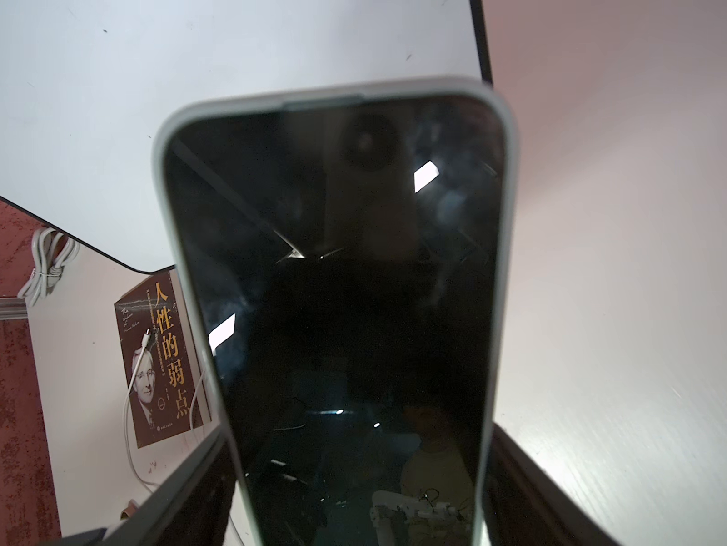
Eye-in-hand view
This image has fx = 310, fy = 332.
The z-distance from the camera to the spot at (x=422, y=40) is 6.4 inches.
The spot at (x=537, y=322) lies at roughly 10.0 inches from the camera.
Seen from the camera, the spot at (x=57, y=135) lies at a depth of 8.6 inches.
Along the camera's viewing axis, the spot at (x=263, y=308) is 2.9 inches out.
From the lens, the spot at (x=52, y=156) is about 9.2 inches away.
The straight-line distance between the spot at (x=52, y=156) and the spot at (x=263, y=308) is 11.4 inches.
Given the spot at (x=117, y=83) and the spot at (x=7, y=153), the farther one from the lens is the spot at (x=7, y=153).
